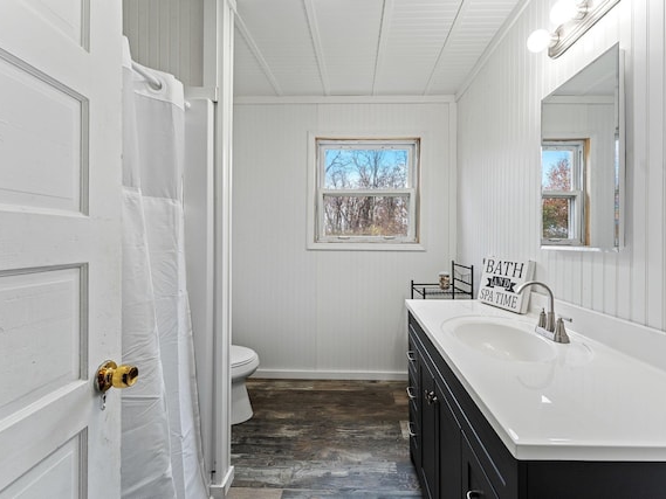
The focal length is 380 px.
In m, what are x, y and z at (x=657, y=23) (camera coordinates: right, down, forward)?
(0.89, -0.62, 1.00)

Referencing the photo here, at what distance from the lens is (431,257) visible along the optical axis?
301 cm

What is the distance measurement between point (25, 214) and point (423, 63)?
7.98ft

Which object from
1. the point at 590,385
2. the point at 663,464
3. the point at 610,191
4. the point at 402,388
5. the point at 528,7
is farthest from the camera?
the point at 402,388

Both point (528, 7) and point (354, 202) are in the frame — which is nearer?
point (528, 7)

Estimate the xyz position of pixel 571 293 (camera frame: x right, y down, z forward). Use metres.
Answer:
(0.92, 0.17, 1.41)

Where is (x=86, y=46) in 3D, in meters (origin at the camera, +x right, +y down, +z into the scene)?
(-0.48, -0.40, 0.75)

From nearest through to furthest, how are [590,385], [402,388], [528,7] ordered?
[590,385], [528,7], [402,388]

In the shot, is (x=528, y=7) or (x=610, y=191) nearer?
(x=610, y=191)

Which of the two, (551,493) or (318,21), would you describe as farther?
(318,21)

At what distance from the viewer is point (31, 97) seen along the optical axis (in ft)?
2.05

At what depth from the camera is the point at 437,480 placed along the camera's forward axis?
1321 mm

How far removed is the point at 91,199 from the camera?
29.9 inches

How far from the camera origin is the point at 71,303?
2.36 ft

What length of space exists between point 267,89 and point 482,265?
2064 millimetres

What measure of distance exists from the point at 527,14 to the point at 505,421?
1901mm

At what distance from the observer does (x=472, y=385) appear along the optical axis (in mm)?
864

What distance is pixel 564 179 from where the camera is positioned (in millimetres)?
1426

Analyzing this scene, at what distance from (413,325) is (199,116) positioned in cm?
140

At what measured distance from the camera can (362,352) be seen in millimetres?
3064

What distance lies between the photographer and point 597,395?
797mm

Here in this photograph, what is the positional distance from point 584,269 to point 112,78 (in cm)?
154

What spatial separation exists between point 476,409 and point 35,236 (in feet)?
3.06
